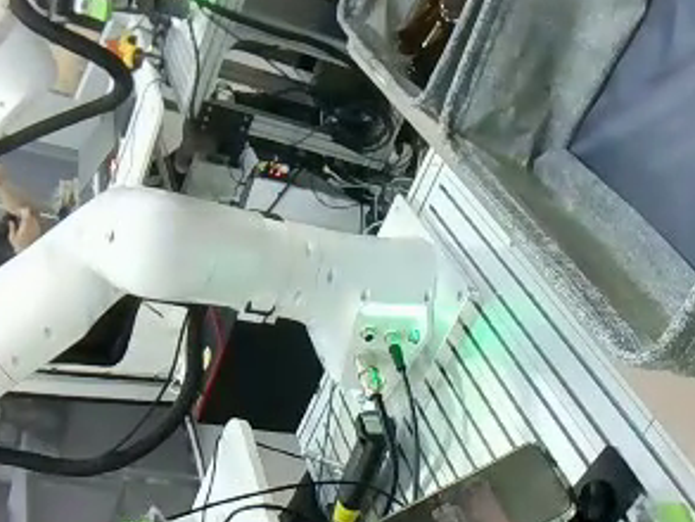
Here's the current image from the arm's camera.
Measure the straight-line distance from the surface at (131, 250) to the surface at (330, 285). Use m.
Answer:
0.234
Give me the range from the camera to the surface at (485, 333). Use m.
Answer:
0.910
The surface at (684, 129) or the surface at (330, 285), which one's closer?
Answer:
surface at (684, 129)
